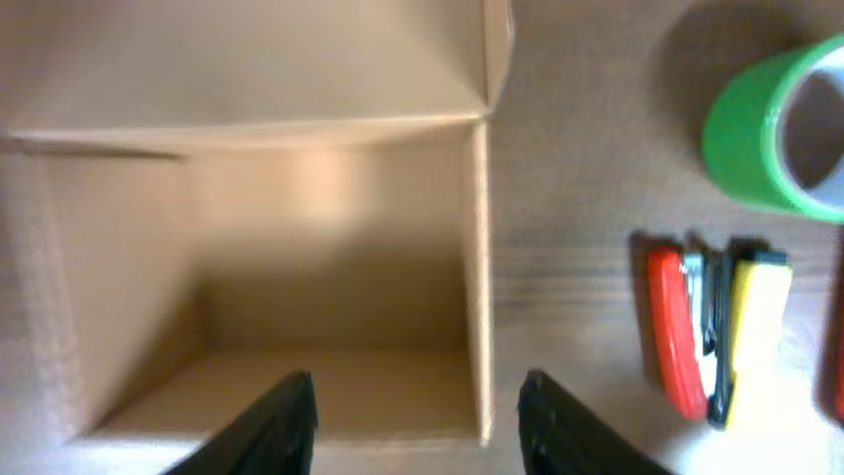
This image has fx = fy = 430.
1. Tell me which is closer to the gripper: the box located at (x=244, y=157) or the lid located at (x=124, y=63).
lid
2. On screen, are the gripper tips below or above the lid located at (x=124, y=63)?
below
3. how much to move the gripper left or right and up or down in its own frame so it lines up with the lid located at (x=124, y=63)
left: 0.131 m, then up: 0.059 m
